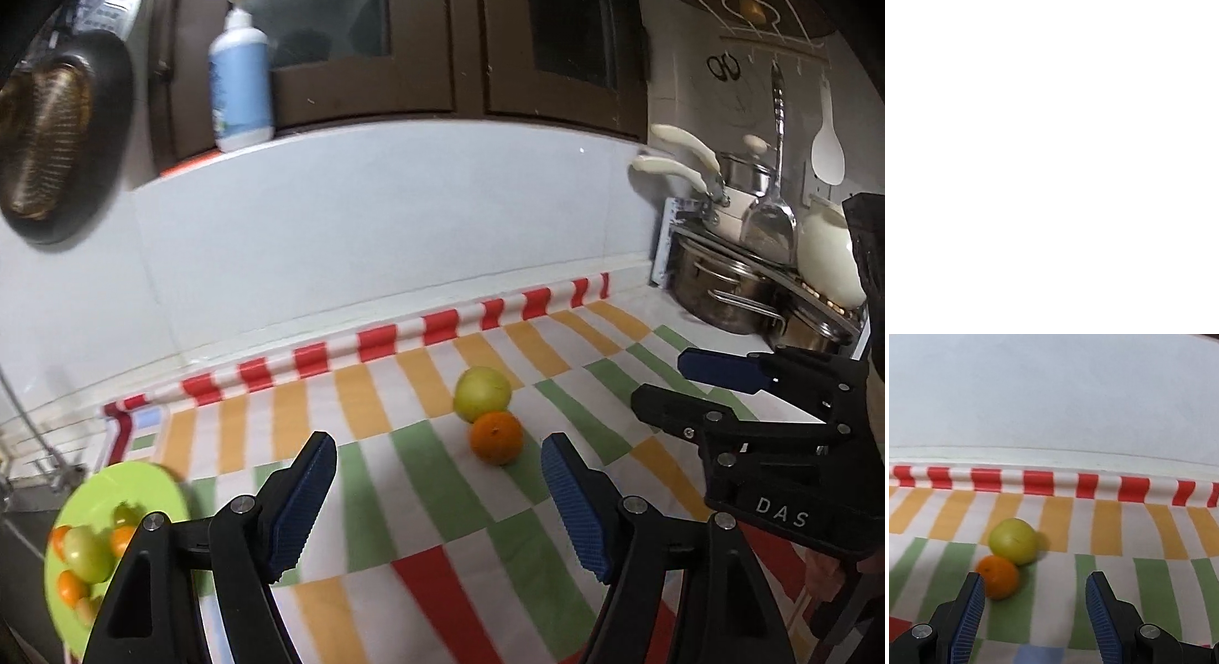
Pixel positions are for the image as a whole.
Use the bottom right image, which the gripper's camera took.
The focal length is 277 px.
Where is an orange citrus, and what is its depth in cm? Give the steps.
Pixel: (998, 577)
Opposite edges: (989, 555), (1008, 596)
Span in the image = sqrt((1008 - 989)**2 + (596 - 555)**2) = 45 px
Physical span ~ 4.2 cm
Depth = focal length * physical span / span in the image = 277 * 4.2 / 45 = 25.9 cm
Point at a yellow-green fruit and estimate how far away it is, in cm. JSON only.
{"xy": [1013, 540], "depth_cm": 26.5}
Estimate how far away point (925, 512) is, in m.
0.36
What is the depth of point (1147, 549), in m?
0.30
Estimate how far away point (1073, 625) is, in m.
0.23
